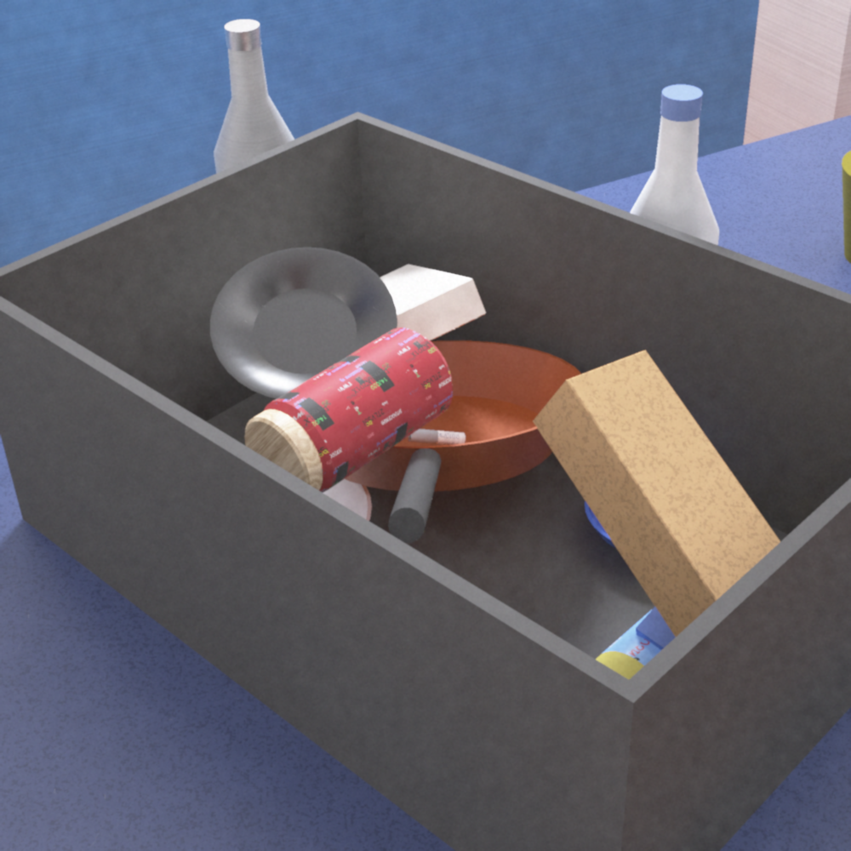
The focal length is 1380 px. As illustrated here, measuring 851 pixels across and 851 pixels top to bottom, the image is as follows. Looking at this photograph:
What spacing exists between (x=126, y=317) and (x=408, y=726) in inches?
17.89

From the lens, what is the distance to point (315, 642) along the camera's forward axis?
855 millimetres

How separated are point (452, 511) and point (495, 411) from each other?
0.096 metres

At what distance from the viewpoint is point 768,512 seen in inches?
42.42

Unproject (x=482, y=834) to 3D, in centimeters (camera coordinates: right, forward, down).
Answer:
(3.4, 81.5, 24.2)

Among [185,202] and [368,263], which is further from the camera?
[368,263]

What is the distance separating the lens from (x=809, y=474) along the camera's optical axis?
40.56 inches

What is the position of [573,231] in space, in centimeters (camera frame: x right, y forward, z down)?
(11.7, 108.9, -15.3)

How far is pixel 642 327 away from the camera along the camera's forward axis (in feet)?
3.551

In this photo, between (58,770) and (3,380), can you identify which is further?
(3,380)

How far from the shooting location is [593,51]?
5.682 ft

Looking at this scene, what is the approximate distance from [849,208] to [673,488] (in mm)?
643

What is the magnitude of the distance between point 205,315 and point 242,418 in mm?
105

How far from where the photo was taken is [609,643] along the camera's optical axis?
0.984 meters

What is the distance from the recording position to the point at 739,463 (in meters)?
1.075

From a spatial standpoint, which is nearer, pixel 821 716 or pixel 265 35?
pixel 821 716

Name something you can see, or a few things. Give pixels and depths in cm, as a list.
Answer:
- box (655, 485): 84.9 cm
- plate (297, 316): 105.5 cm

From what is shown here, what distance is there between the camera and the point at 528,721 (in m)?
0.724
